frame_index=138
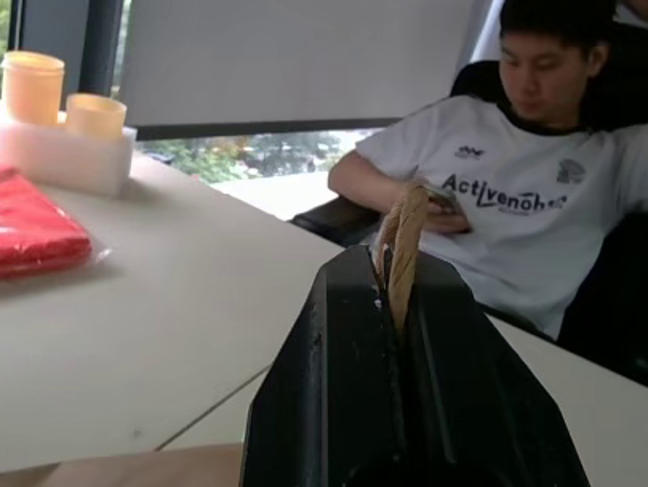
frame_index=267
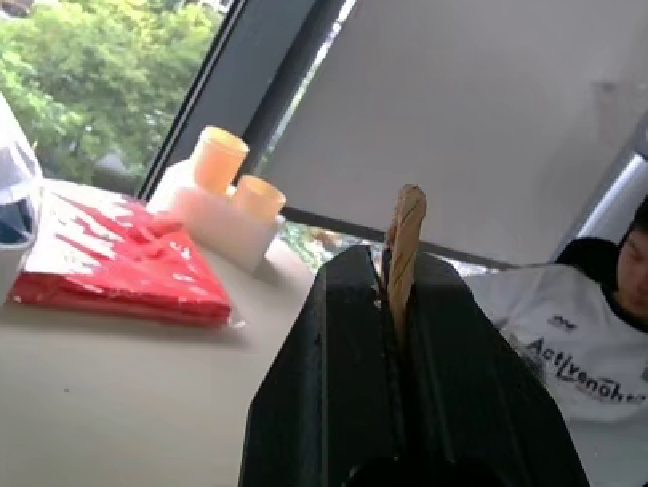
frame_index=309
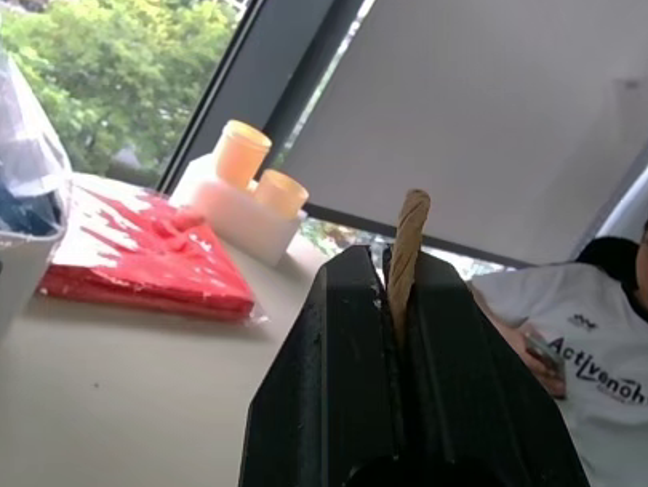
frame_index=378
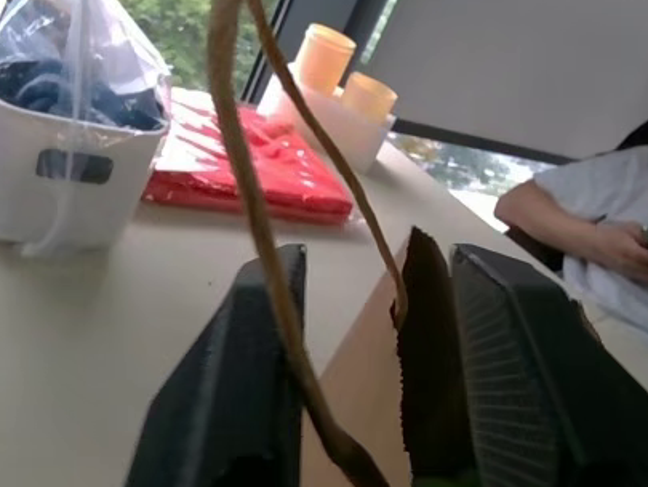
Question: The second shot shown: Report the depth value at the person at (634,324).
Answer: 974mm.

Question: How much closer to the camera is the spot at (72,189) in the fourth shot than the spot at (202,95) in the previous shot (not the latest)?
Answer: 794mm.

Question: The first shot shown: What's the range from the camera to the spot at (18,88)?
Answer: 639mm.

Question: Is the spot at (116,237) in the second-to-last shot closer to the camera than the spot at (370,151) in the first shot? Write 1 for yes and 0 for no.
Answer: 1

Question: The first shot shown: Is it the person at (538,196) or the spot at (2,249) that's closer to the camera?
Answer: The spot at (2,249).

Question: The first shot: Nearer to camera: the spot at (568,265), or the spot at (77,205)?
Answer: The spot at (77,205).

